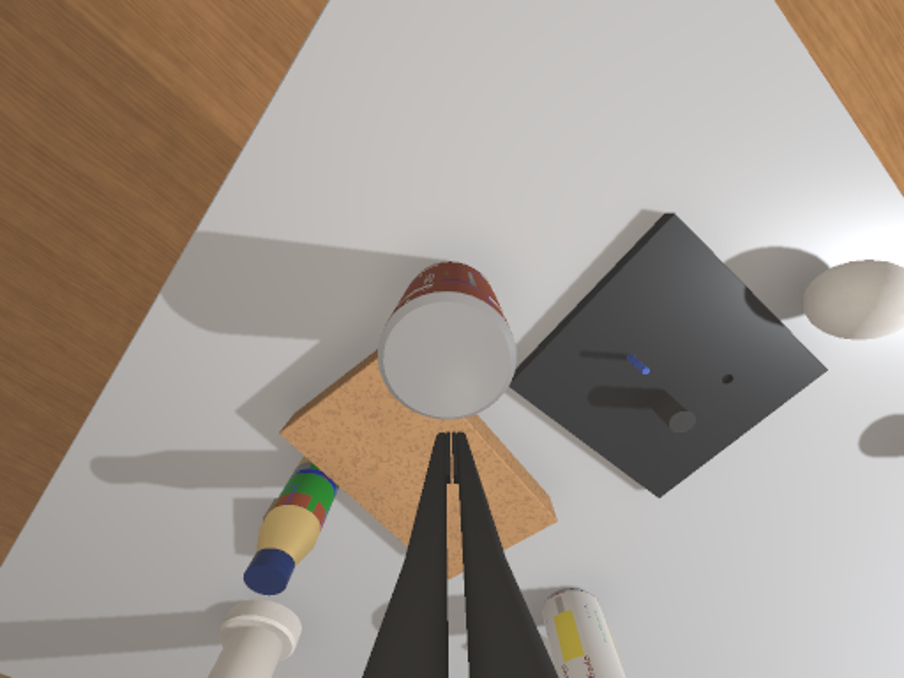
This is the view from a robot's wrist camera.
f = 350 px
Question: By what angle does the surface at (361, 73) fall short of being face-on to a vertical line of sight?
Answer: About 0 deg.

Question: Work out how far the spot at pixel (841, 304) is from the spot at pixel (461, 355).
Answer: About 0.27m.

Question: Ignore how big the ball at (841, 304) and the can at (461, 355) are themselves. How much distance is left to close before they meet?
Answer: About 0.23m.

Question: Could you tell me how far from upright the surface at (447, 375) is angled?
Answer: About 90 deg.

